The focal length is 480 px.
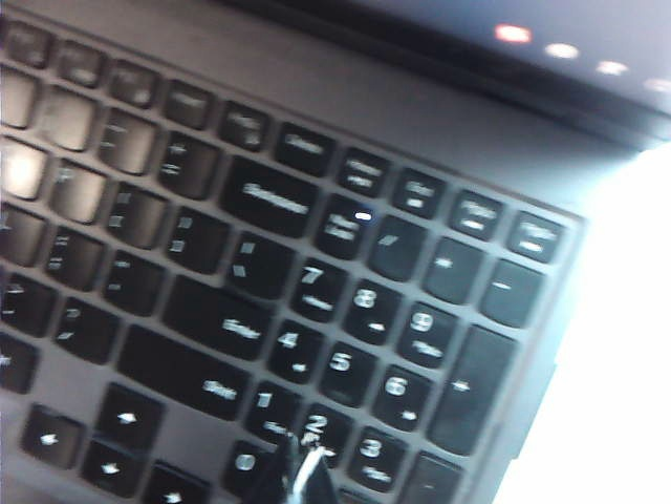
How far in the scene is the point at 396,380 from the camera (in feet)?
0.430

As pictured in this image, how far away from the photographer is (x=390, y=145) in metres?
0.128

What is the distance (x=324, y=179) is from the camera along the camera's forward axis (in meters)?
0.131

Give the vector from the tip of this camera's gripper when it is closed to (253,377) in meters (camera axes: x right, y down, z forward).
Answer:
(-0.016, -0.001, 0.040)

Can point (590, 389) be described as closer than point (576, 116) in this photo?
No

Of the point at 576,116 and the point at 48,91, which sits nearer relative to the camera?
the point at 576,116

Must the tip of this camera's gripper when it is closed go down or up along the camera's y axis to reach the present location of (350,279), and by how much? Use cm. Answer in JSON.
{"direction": "up", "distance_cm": 2.9}

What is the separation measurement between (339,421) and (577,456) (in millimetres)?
71

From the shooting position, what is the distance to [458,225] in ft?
0.416

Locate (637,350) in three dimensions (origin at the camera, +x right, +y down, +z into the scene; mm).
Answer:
(83, 28, 134)

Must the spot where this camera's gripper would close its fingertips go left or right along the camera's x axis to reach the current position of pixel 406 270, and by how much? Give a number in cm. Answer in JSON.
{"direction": "right", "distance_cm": 2.7}

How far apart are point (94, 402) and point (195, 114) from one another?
8.9 cm

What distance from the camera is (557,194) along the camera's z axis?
123mm

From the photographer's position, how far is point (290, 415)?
0.135 m

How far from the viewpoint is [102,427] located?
142 millimetres

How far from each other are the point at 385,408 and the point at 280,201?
0.064 metres

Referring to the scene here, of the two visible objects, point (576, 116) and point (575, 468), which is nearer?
point (576, 116)

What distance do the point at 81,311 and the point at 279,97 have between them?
0.085 metres

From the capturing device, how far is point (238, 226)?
134 millimetres

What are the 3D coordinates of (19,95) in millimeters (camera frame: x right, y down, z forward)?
(-94, -45, 139)

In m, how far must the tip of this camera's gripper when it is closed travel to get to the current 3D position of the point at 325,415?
0.040

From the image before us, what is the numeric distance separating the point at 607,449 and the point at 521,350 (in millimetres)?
44

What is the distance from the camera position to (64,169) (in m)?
0.139

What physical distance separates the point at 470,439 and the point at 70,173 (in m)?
0.135

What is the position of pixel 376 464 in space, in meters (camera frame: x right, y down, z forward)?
(0.010, 0.059, 0.133)
